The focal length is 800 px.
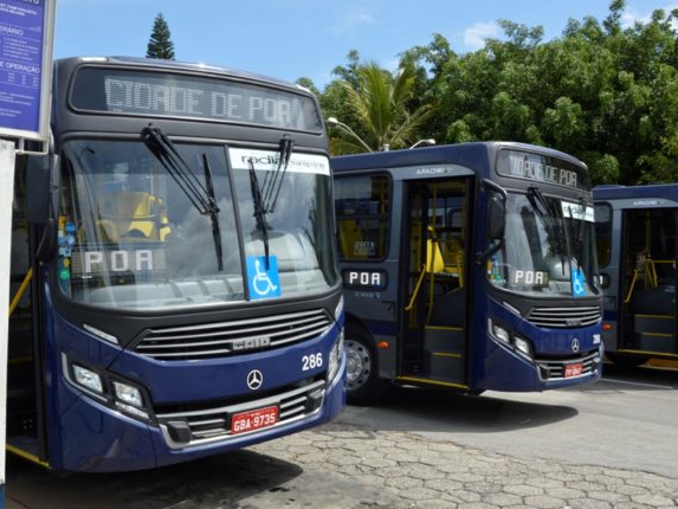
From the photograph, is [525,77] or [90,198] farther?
[525,77]

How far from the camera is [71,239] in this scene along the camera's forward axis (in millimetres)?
4933

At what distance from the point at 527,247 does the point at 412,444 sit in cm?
244

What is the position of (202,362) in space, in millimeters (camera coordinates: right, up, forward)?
(-851, -677, 5015)

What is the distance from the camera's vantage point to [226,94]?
5.68 metres

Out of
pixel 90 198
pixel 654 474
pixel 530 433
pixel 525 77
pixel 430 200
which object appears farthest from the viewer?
pixel 525 77

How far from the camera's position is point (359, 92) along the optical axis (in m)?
29.5

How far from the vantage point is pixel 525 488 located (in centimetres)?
584

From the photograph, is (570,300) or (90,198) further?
(570,300)

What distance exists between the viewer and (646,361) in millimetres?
13235

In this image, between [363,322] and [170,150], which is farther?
[363,322]

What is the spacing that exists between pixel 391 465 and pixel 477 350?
6.99ft

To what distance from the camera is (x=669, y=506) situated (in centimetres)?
547

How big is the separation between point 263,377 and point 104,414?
1.04 meters

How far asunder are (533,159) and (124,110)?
188 inches

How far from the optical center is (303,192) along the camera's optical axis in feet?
19.7

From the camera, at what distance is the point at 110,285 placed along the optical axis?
4946mm

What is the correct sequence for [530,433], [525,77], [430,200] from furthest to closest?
[525,77]
[430,200]
[530,433]

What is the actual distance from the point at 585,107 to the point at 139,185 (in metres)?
19.1

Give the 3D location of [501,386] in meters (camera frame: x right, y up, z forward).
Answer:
(1.61, -1.31, 8.01)

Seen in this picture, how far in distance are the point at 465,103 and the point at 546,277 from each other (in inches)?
662

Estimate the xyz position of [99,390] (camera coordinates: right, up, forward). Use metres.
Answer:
(-1.45, -0.82, 4.84)

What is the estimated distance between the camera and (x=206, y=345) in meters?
5.08
